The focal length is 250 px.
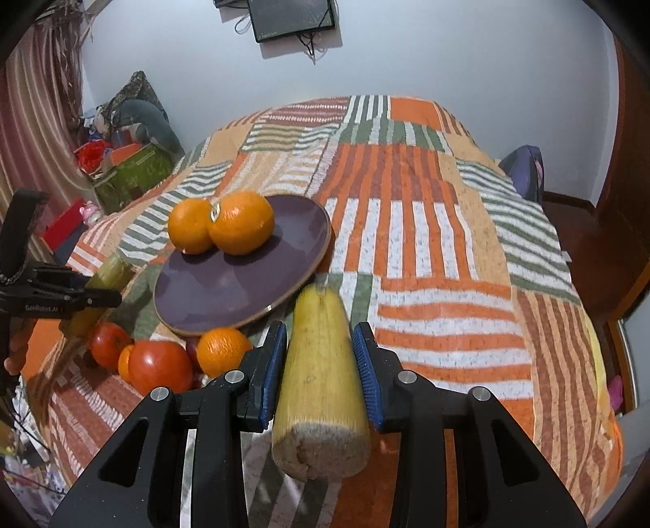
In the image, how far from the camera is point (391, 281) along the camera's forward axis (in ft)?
0.62

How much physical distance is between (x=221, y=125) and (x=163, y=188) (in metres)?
1.07

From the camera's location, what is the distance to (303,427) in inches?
2.67

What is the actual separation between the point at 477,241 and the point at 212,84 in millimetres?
1531

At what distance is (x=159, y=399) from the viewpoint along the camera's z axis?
0.201 ft

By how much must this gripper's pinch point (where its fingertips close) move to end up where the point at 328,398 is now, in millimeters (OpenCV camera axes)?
(3, 9, -49)

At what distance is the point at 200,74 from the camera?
3.270 ft

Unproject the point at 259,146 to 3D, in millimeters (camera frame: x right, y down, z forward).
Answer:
(-116, -249, 457)

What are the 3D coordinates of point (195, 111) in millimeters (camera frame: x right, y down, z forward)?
(-745, -971, 1183)

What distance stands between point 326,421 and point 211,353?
0.10m

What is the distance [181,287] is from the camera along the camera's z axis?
0.756ft

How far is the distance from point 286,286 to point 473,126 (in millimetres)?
1407

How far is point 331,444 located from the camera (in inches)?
2.62

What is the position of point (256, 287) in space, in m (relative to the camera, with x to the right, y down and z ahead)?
(-0.051, 0.015, 0.208)

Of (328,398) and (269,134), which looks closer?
(328,398)

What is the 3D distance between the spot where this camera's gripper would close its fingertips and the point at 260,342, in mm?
60

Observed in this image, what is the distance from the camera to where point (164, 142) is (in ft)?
4.06

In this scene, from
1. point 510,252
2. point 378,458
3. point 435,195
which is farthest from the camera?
point 435,195

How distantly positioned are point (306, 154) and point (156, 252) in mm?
284

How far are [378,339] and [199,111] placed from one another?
64.07 inches

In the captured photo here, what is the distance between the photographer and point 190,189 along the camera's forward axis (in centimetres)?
43.2

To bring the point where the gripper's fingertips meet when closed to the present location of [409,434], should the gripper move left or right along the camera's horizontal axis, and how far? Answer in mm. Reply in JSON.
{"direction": "right", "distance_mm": 24}

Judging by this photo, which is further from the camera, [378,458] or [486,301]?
[486,301]

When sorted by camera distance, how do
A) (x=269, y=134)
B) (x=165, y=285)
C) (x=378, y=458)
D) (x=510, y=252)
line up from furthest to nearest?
(x=269, y=134) > (x=165, y=285) > (x=510, y=252) > (x=378, y=458)

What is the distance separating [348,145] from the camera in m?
0.39

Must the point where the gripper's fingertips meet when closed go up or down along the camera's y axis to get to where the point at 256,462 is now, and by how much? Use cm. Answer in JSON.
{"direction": "down", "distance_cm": 6.8}

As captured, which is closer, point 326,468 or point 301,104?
point 326,468
